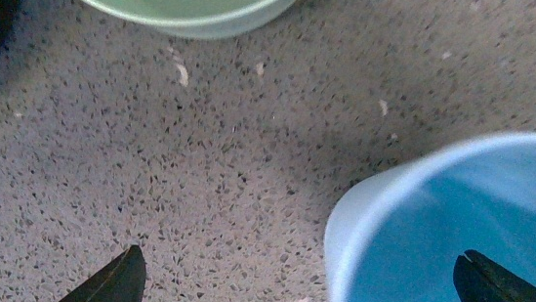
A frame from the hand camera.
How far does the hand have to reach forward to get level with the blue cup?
approximately 1.8 centimetres
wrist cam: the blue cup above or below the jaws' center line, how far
1.2 centimetres up
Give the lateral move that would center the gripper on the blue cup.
6.4 centimetres right
